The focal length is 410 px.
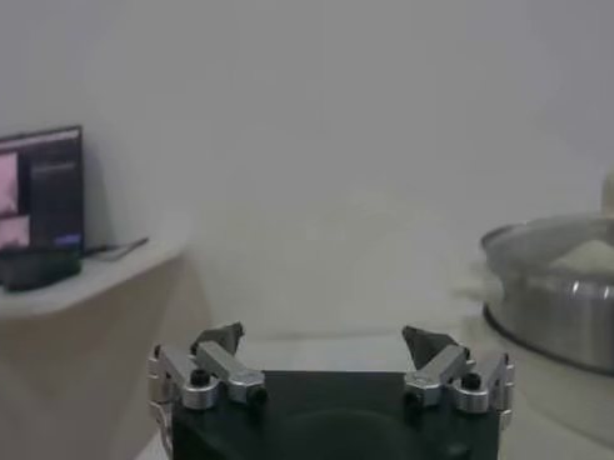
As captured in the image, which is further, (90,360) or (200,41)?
(90,360)

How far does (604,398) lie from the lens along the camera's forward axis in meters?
0.279

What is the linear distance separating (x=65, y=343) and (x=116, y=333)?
0.126 metres

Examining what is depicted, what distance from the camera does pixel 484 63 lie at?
2.257 ft

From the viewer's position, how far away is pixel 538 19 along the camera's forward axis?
0.668 m

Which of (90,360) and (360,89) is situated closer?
(360,89)

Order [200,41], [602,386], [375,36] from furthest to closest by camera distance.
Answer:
[200,41] → [375,36] → [602,386]

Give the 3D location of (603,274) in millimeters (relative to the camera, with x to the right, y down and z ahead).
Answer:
(195, 29, 269)

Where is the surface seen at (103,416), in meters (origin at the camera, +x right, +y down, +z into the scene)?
(-0.438, 0.401, 0.872)

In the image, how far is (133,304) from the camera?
0.842 m

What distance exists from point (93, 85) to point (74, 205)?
243 millimetres

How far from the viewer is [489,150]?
27.46 inches

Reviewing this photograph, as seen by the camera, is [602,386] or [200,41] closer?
[602,386]

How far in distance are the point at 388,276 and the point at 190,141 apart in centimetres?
45.2

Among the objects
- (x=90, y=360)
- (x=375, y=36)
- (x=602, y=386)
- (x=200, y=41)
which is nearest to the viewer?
(x=602, y=386)

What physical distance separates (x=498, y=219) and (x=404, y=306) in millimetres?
221

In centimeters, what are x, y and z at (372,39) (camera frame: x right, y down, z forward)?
(11.3, -33.0, 71.8)

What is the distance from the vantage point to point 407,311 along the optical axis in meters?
0.745

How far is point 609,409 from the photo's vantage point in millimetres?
279

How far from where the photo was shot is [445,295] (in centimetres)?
73.1

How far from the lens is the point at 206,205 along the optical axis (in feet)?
2.621

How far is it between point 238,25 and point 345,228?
0.420 meters

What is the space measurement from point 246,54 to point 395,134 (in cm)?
31.0
